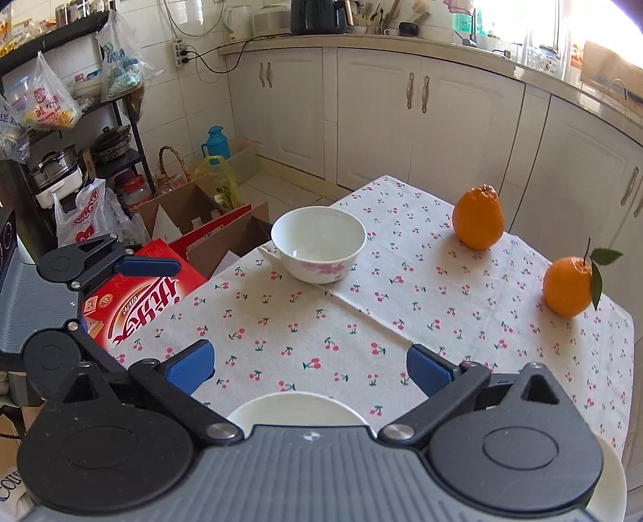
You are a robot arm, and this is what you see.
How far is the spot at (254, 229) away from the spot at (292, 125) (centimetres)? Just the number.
83.6
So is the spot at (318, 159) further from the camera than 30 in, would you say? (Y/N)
Y
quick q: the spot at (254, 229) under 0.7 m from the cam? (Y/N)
N
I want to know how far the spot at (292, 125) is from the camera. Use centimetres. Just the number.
140.2
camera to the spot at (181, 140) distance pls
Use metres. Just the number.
1.519
